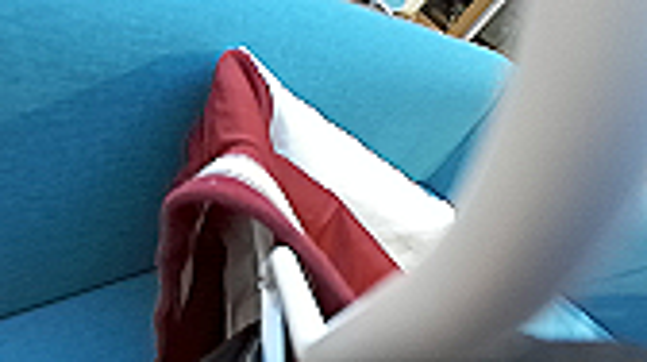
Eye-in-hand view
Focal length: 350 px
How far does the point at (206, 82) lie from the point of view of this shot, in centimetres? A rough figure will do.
~29 cm

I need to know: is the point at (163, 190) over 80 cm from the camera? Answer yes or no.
No

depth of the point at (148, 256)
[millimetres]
~404 mm

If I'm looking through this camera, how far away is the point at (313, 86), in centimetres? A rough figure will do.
~38 cm

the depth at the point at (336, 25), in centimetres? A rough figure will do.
~36 cm

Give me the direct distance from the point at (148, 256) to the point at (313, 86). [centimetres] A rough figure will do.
~27 cm

